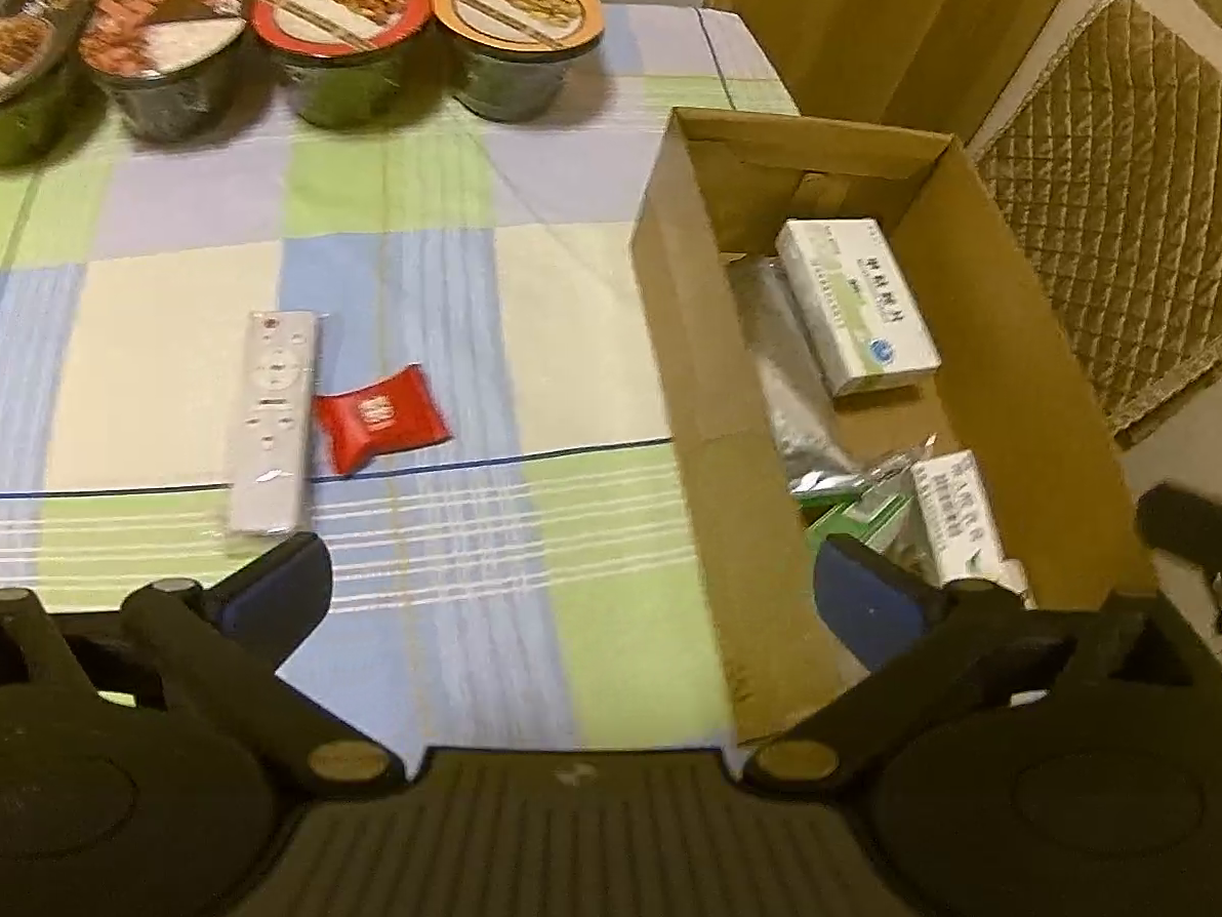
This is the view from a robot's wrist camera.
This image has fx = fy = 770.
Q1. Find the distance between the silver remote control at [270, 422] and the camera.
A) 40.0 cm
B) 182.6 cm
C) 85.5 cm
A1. A) 40.0 cm

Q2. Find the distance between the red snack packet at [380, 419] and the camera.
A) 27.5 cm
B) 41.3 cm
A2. B) 41.3 cm

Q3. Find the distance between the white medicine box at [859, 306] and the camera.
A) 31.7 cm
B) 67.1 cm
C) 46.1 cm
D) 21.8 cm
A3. C) 46.1 cm

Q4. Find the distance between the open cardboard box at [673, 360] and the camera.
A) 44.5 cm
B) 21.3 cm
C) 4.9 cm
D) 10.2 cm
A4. A) 44.5 cm

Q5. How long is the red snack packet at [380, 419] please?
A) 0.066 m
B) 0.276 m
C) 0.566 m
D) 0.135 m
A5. A) 0.066 m

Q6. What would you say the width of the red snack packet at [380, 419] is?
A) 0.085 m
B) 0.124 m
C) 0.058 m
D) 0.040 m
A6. D) 0.040 m

